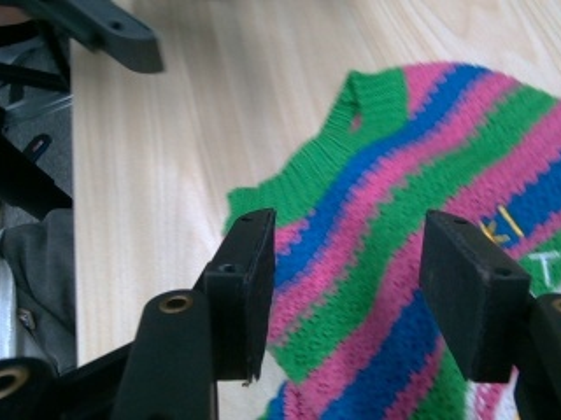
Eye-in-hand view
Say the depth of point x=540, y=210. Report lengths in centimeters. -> 13.7
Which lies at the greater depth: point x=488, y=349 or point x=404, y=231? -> point x=404, y=231
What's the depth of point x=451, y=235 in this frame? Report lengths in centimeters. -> 8.3
